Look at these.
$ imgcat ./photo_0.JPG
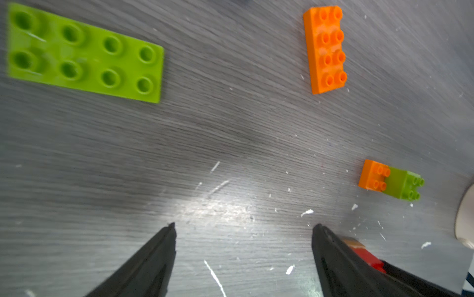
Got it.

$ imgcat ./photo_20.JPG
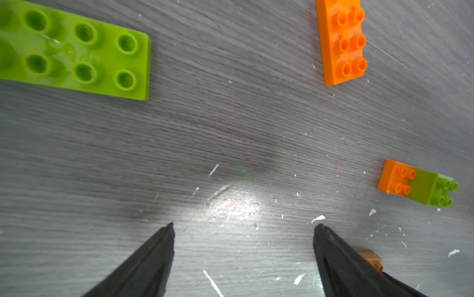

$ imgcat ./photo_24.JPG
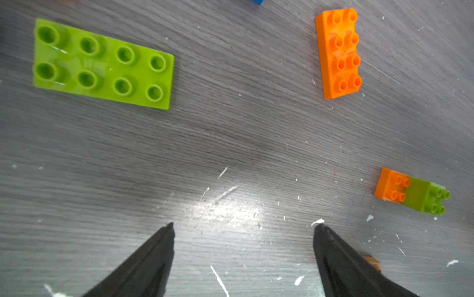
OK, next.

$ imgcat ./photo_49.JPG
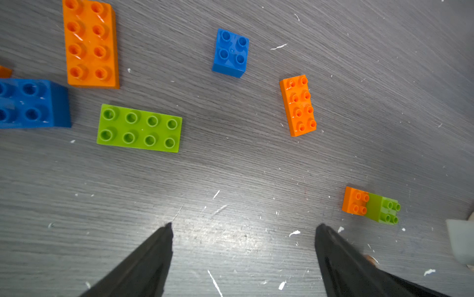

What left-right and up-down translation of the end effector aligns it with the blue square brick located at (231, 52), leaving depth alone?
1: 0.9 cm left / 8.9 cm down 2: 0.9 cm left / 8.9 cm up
2: 0.9 cm left / 8.9 cm up
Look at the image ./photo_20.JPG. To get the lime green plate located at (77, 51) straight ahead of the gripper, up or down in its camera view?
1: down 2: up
2: up
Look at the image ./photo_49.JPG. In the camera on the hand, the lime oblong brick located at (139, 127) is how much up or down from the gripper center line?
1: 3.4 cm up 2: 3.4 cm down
1: 3.4 cm up
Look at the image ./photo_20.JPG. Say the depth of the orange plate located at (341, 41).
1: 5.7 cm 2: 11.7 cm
2: 11.7 cm
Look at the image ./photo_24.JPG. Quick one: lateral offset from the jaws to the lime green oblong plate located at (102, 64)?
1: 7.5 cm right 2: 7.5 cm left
2: 7.5 cm left
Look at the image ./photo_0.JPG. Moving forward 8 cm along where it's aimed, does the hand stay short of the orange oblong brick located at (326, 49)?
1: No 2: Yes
2: Yes
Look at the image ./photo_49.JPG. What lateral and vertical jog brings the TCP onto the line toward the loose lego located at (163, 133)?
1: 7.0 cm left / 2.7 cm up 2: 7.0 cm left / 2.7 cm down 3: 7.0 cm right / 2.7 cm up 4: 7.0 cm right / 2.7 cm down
1: 7.0 cm left / 2.7 cm up
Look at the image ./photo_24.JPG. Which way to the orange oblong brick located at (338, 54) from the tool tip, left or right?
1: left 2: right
2: right
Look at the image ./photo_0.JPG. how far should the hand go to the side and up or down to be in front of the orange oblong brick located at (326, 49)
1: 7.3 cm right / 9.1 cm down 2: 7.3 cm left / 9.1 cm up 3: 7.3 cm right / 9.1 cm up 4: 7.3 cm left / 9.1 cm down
3: 7.3 cm right / 9.1 cm up
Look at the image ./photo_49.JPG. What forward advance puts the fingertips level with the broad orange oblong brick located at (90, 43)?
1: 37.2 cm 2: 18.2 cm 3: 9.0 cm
3: 9.0 cm
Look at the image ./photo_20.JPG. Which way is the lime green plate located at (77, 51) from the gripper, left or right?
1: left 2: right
1: left
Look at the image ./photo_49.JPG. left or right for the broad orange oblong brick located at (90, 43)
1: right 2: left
2: left
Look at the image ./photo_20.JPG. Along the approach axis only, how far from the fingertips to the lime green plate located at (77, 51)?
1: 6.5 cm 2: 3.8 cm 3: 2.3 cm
3: 2.3 cm
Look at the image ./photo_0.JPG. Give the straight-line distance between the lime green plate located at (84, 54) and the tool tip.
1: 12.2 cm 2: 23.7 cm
1: 12.2 cm
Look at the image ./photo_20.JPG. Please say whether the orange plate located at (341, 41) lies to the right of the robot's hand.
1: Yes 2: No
1: Yes
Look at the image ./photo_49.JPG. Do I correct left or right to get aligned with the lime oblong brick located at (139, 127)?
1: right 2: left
2: left
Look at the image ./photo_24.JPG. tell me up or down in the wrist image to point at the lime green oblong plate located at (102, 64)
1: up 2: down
1: up
